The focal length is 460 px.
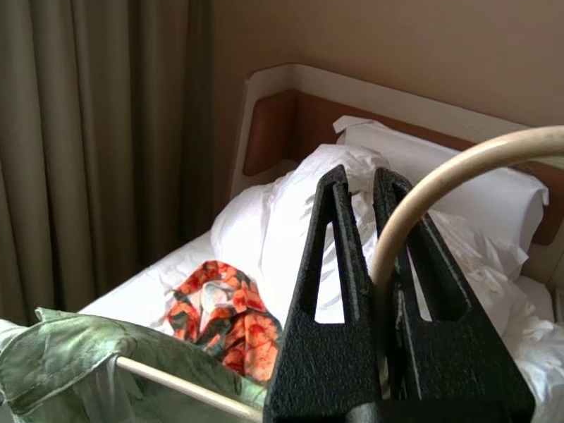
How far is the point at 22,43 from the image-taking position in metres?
1.517

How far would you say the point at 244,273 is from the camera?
4.148 feet

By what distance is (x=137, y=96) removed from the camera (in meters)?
2.007

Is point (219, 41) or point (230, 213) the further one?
point (219, 41)

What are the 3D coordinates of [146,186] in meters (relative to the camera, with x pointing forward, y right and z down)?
(2.146, -0.617, -0.118)

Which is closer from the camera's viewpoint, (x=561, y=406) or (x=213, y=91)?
(x=561, y=406)

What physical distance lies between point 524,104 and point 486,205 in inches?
15.48

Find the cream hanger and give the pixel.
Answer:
(532, 148)

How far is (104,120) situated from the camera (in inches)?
74.86

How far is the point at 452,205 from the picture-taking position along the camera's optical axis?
1.442 m

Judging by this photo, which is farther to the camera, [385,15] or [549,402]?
[385,15]

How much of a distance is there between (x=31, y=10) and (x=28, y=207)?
0.671 m

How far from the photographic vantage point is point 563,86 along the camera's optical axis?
1.383m

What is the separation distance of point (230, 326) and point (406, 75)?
1.102m

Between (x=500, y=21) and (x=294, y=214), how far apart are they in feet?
3.201

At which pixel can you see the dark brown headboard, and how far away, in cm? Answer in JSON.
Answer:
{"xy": [278, 130], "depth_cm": 178.6}

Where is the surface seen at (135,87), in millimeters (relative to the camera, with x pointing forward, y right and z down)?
(1994, -623, -537)

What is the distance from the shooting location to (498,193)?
137.2cm

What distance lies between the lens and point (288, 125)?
1818 millimetres
